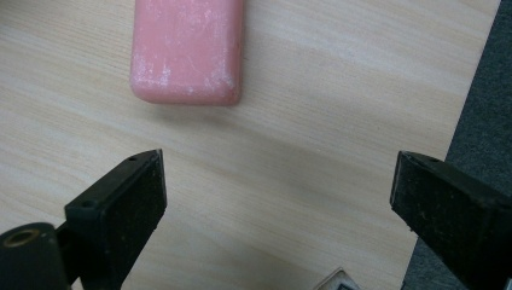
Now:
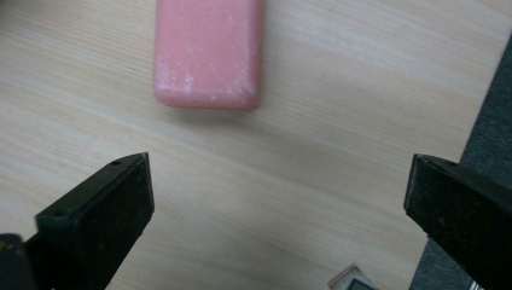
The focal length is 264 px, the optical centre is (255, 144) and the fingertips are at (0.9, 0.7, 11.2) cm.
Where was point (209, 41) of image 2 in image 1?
[187, 33]
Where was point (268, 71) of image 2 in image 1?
[250, 68]
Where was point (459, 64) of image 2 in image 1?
[440, 61]
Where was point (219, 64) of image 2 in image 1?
[196, 56]
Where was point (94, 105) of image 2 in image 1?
[73, 103]
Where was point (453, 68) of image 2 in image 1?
[434, 64]
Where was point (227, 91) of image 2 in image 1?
[205, 83]
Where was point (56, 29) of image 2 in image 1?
[37, 27]
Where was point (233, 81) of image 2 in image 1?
[211, 73]
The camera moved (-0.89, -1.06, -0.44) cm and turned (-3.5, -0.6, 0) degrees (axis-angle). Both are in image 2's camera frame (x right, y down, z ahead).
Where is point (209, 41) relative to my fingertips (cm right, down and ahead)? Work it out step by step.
Match in image 1: (187, 33)
Lens distortion: small
Without the rotation = (187, 33) rotated by (3.5, 0.6, 0) degrees = (188, 14)
Shift in y = 14 - 41 = -27 px
Pixels from centre = 14 - 144 = -130 px
Depth = (focal length · move down - pixels from centre · move ahead) / shift = (264 · (-1.06) - (-130) · (-0.44)) / (-27) = (-279.84 - 57.2) / (-27) = -337.04 / (-27) = 12.5 cm
Right of the camera = (x - centre x) · depth / focal length = (209 - 255) · 12.5 / 264 = -2.2 cm
Down from the camera = (y - centre y) · depth / focal length = (41 - 144) · 12.5 / 264 = -4.9 cm
Offset = (right, down, depth) - fingertips = (-2.2, -4.9, 12.5) - (0.9, 0.7, 11.2) = (-3.1, -5.6, 1.3) cm
Would the fingertips close on that exact spot? no
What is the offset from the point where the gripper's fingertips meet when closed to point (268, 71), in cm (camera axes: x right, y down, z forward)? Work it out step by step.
Match in image 1: (250, 68)
Lens distortion: small
Without the rotation = (250, 68) rotated by (3.5, 0.6, 0) degrees = (253, 50)
Shift in y = 50 - 71 = -21 px
Pixels from centre = 50 - 144 = -94 px
Depth = (focal length · move down - pixels from centre · move ahead) / shift = (264 · (-1.06) - (-94) · (-0.44)) / (-21) = (-279.84 - 41.36) / (-21) = -321.2 / (-21) = 15.3 cm
Right of the camera = (x - centre x) · depth / focal length = (268 - 255) · 15.3 / 264 = 0.8 cm
Down from the camera = (y - centre y) · depth / focal length = (71 - 144) · 15.3 / 264 = -4.2 cm
Offset = (right, down, depth) - fingertips = (0.8, -4.2, 15.3) - (0.9, 0.7, 11.2) = (-0.1, -4.9, 4.1) cm
Would the fingertips close on that exact spot? no
